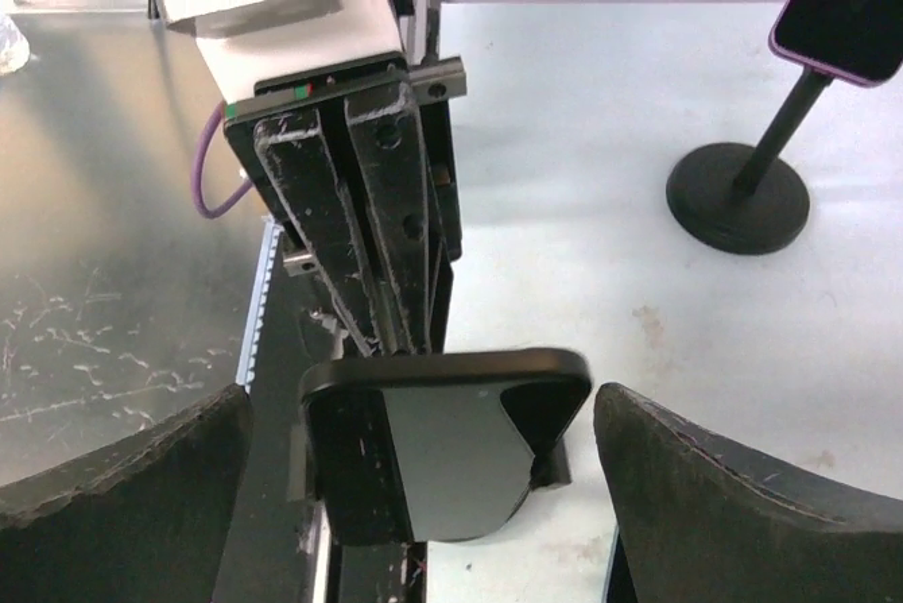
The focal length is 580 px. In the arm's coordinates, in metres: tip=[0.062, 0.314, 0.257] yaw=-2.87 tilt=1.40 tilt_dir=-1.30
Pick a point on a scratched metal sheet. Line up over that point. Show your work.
Scratched metal sheet: at (66, 336)
Going straight down, the gripper lands at: (419, 394)
Gap right in the image ≈ -0.282 m
Gap up in the image ≈ 0.153 m
Image right, in the arm's axes = (cos(yaw), sin(yaw)) = (cos(-2.87), sin(-2.87)) = (-0.963, -0.268)
Image up, in the arm's axes = (-sin(yaw), cos(yaw)) = (0.268, -0.963)
Move = gap right × image right + gap up × image up = -0.282 × (-0.963, -0.268) + 0.153 × (0.268, -0.963) = (0.313, -0.072) m
Goal = tip + move = (0.062, 0.314) + (0.313, -0.072) = (0.375, 0.242) m
Distance to move = √(0.313² + (-0.072)²) = 0.321 m
Lined up already (within 0.02 m)? 0.321 ≥ 0.02, so no
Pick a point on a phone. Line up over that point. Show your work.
Phone: at (844, 37)
Going straight down, the gripper lands at: (419, 394)
Gap right in the image ≈ 0.239 m
Gap up in the image ≈ 0.243 m
Image right, in the arm's axes = (cos(yaw), sin(yaw)) = (cos(-2.87), sin(-2.87)) = (-0.963, -0.268)
Image up, in the arm's axes = (-sin(yaw), cos(yaw)) = (0.268, -0.963)
Move = gap right × image right + gap up × image up = 0.239 × (-0.963, -0.268) + 0.243 × (0.268, -0.963) = (-0.165, -0.298) m
Goal = tip + move = (0.062, 0.314) + (-0.165, -0.298) = (-0.103, 0.016) m
Distance to move = √((-0.165)² + (-0.298)²) = 0.341 m
Lined up already (within 0.02 m)? 0.341 ≥ 0.02, so no
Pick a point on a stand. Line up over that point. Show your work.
Stand: at (737, 192)
Going straight down, the gripper lands at: (419, 394)
Gap right in the image ≈ 0.254 m
Gap up in the image ≈ 0.271 m
Image right, in the arm's axes = (cos(yaw), sin(yaw)) = (cos(-2.87), sin(-2.87)) = (-0.963, -0.268)
Image up, in the arm's axes = (-sin(yaw), cos(yaw)) = (0.268, -0.963)
Move = gap right × image right + gap up × image up = 0.254 × (-0.963, -0.268) + 0.271 × (0.268, -0.963) = (-0.172, -0.329) m
Goal = tip + move = (0.062, 0.314) + (-0.172, -0.329) = (-0.110, -0.015) m
Distance to move = √((-0.172)² + (-0.329)²) = 0.371 m
Lined up already (within 0.02 m)? 0.371 ≥ 0.02, so no
